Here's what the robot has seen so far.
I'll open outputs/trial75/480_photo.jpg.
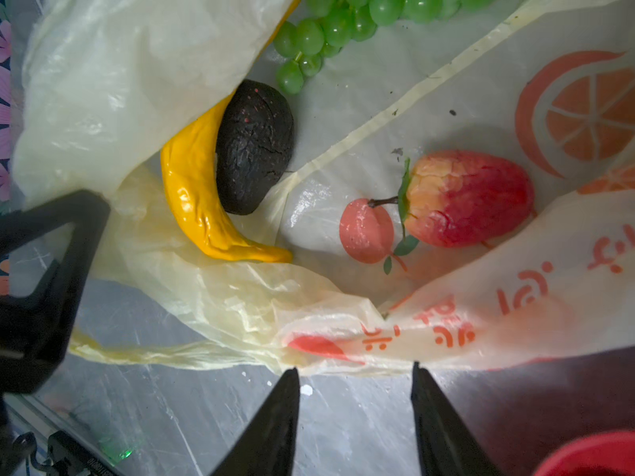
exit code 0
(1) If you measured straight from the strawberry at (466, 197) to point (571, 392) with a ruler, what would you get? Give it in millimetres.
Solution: 131 mm
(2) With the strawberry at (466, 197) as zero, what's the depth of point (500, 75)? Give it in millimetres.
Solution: 22 mm
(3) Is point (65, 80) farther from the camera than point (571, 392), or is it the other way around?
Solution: point (571, 392)
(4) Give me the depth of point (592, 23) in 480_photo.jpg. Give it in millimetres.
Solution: 121 mm
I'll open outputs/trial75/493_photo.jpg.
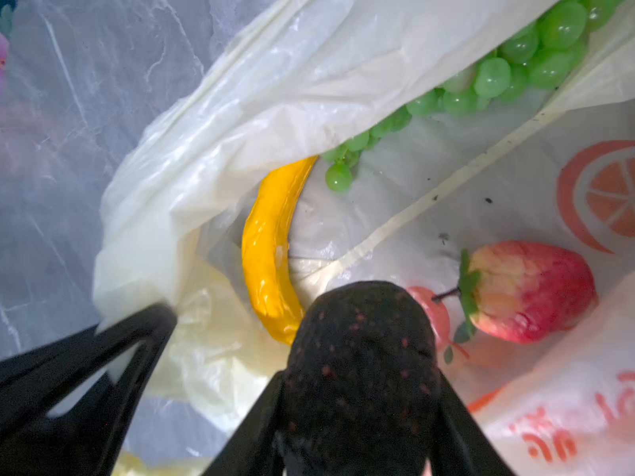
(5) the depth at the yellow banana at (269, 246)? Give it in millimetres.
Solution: 191 mm
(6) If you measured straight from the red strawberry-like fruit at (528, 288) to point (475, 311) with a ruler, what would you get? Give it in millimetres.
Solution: 28 mm
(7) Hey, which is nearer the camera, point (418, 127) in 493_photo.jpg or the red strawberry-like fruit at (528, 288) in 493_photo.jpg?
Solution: the red strawberry-like fruit at (528, 288) in 493_photo.jpg
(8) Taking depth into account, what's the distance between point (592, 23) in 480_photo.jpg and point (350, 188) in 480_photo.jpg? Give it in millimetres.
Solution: 158 mm
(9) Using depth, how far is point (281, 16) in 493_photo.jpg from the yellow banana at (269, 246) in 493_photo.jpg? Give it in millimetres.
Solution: 126 mm
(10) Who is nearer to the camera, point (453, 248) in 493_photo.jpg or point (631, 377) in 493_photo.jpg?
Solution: point (631, 377) in 493_photo.jpg
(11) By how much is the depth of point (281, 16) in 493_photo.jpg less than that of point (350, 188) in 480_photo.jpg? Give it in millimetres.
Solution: 96 mm
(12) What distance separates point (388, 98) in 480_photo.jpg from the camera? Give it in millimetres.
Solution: 173 mm
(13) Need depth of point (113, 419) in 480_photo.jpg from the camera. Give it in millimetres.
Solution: 355 mm
